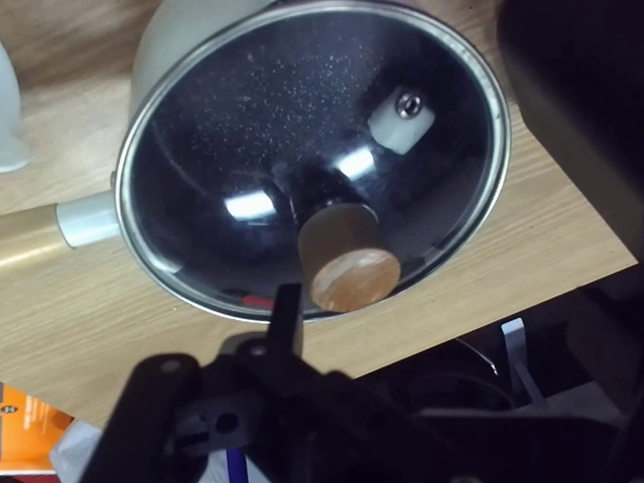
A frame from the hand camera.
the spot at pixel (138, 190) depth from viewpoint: 18.9 cm
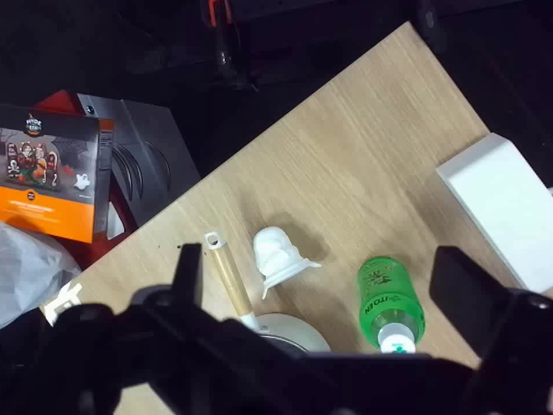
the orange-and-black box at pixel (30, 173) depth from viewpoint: 83.6 cm
